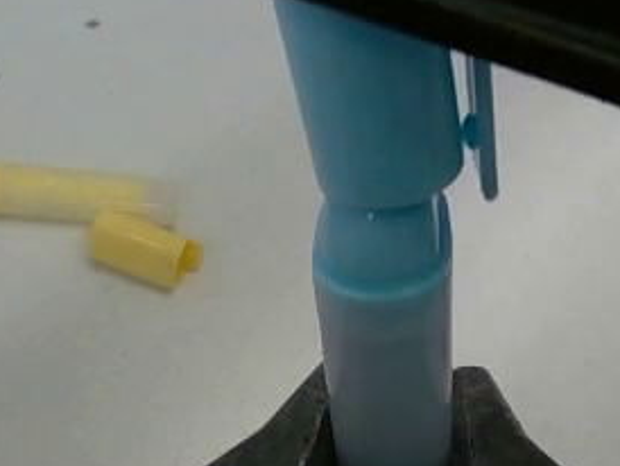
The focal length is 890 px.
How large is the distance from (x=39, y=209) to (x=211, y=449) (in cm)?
12.8

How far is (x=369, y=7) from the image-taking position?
0.07 meters

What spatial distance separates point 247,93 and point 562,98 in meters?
0.17

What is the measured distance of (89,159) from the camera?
42.5 cm

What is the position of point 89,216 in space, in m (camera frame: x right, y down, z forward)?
(-0.093, -0.007, 0.401)

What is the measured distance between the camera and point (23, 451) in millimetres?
351

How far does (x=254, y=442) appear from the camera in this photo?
0.348 feet

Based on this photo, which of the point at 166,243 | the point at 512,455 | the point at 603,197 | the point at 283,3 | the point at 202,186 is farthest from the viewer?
the point at 603,197

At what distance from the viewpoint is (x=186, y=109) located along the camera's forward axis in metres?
0.45

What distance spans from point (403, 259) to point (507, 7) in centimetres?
3.0

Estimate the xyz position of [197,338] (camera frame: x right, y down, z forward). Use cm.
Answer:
(-4.6, 4.5, 38.4)

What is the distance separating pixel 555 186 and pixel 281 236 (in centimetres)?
14.9

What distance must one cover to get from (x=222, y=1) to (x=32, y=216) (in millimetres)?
163

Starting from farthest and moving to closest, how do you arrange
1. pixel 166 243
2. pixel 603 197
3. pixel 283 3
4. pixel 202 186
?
1. pixel 603 197
2. pixel 202 186
3. pixel 166 243
4. pixel 283 3

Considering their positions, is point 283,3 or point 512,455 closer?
point 283,3

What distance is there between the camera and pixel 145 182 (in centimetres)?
40.8

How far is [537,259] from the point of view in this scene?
430 mm

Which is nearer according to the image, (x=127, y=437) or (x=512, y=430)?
(x=512, y=430)

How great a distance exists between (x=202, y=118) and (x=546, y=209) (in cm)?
17.7

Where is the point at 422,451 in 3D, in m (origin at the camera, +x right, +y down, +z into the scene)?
(0.013, 0.026, 0.103)

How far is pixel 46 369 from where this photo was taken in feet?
1.21

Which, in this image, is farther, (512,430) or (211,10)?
(211,10)

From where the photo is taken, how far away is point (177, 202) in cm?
41.6
